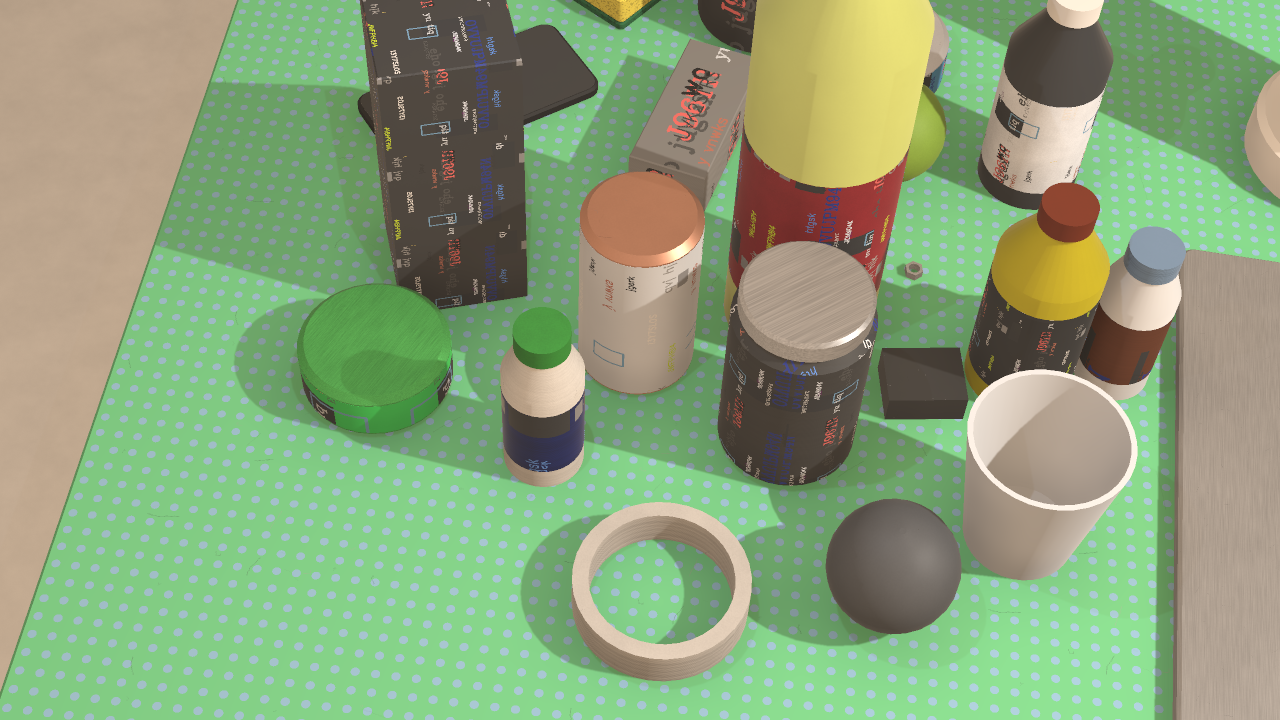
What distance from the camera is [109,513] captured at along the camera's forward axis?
1.033 m

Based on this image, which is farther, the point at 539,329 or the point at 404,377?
the point at 404,377

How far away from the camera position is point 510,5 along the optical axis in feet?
4.182

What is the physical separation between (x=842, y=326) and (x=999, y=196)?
266mm

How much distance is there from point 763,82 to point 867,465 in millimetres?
236

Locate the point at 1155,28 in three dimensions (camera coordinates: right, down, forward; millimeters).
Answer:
(343, -221, 1282)

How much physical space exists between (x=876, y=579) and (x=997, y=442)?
0.120 meters

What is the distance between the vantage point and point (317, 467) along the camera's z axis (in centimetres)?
105.5

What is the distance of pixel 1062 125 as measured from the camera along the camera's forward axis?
1123mm

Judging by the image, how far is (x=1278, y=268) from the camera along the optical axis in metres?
1.146

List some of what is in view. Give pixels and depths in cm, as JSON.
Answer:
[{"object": "jar", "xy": [796, 362], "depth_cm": 96.8}, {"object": "bottle", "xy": [1040, 290], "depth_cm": 100.9}]

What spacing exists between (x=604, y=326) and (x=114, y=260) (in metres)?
1.326

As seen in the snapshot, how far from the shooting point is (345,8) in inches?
49.92

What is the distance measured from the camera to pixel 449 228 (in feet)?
3.496

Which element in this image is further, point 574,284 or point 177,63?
point 177,63

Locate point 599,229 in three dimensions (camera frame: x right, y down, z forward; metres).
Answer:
(-0.021, -0.068, 1.003)

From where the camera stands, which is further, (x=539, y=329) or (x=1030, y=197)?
(x=1030, y=197)

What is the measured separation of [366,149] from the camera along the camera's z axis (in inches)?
47.04
